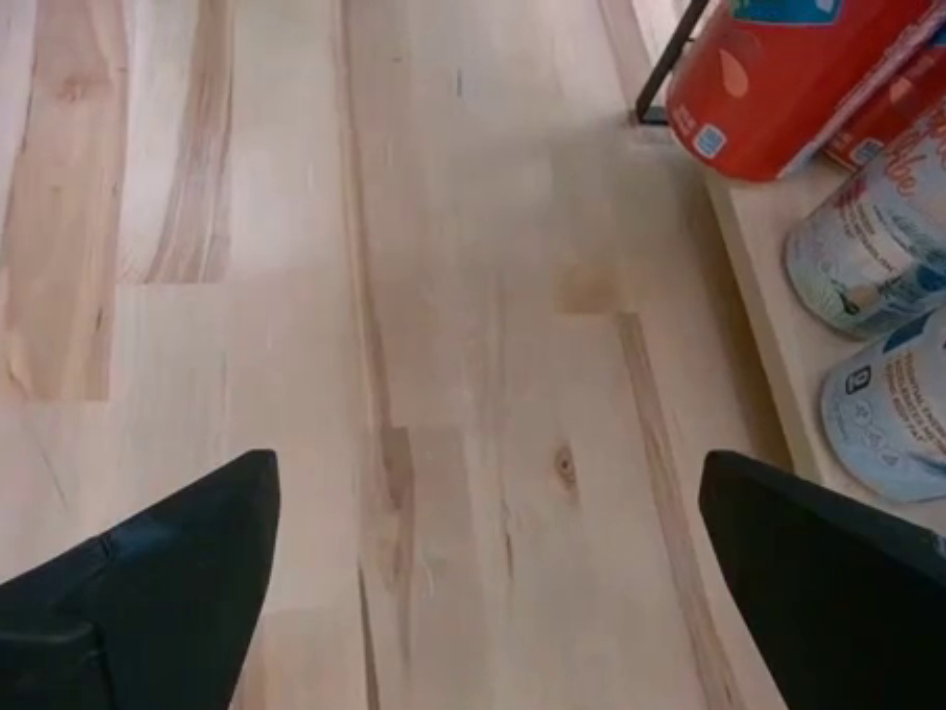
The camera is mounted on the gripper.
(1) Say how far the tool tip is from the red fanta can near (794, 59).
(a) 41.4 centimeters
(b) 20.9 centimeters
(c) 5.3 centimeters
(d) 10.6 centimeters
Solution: b
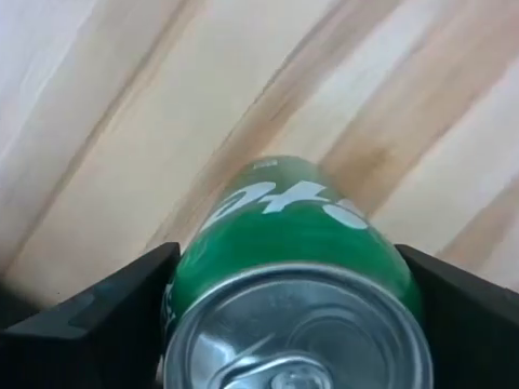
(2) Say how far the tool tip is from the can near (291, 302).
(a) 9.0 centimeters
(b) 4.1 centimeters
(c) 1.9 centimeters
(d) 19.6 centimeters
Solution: b
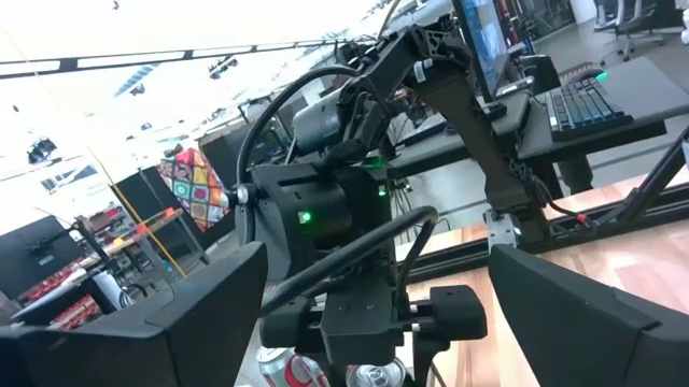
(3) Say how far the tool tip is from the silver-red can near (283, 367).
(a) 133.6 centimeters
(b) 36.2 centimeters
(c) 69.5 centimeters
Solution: b
